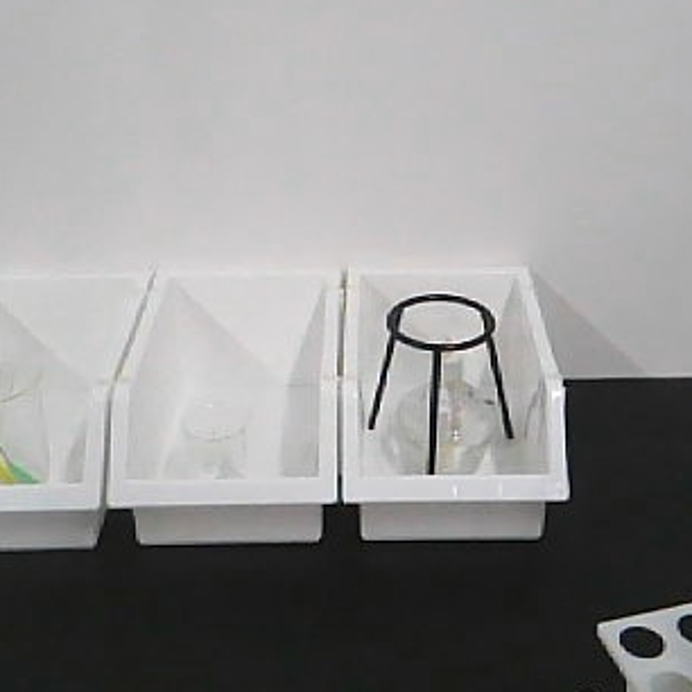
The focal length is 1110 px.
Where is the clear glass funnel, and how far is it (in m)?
(12, 430), 0.908 m
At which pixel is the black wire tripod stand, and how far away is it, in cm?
(437, 324), 94.5 cm
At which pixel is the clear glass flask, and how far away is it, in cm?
(469, 426), 87.4 cm
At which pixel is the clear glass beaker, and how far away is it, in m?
(213, 428), 0.902 m
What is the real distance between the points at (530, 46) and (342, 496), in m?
0.372
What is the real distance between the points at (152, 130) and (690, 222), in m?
0.445
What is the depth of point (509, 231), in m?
0.927
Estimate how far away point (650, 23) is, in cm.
86.1
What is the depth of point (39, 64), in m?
0.862
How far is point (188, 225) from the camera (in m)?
0.916
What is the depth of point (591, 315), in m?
0.962
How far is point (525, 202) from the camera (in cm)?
92.1
